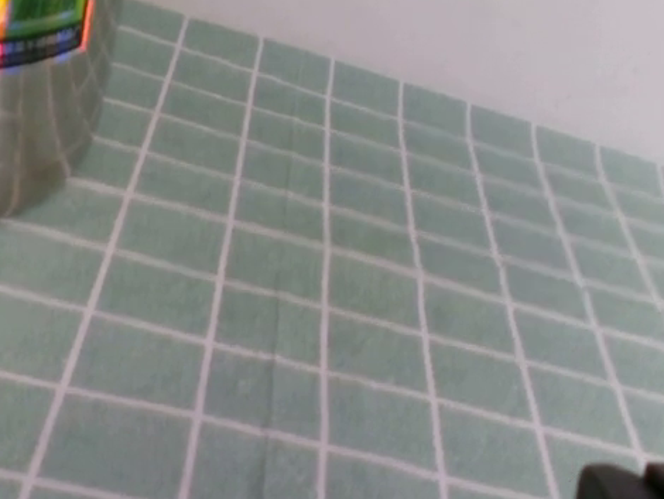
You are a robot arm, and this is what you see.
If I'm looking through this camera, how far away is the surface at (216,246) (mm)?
379 mm
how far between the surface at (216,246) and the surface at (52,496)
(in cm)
14.9 cm
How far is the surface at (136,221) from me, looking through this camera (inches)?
14.7 in
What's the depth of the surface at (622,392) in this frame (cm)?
40.7 cm
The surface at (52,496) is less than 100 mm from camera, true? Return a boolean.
false
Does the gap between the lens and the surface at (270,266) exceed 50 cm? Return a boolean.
false
